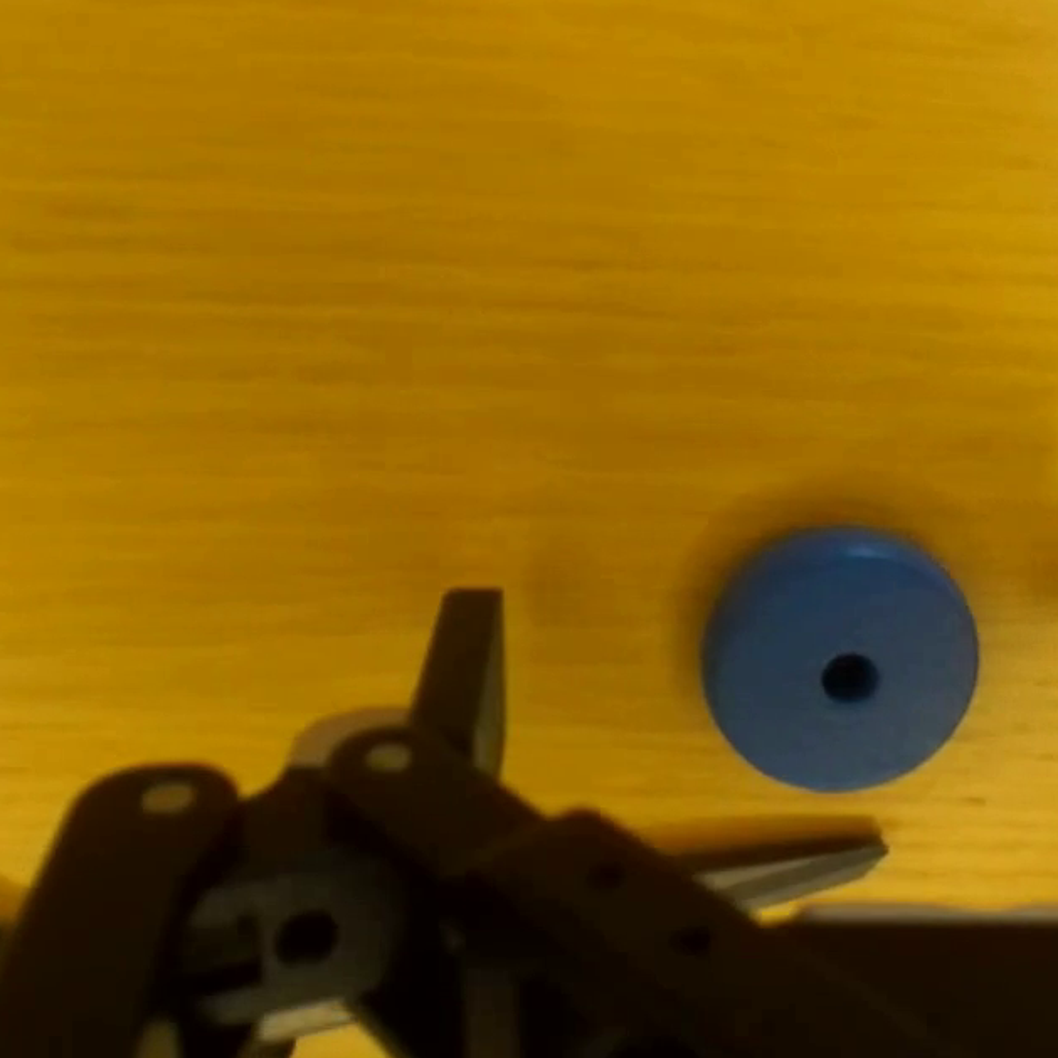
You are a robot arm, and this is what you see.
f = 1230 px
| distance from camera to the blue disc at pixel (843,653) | 16.7 cm. |
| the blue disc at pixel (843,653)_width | 3.7 cm. |
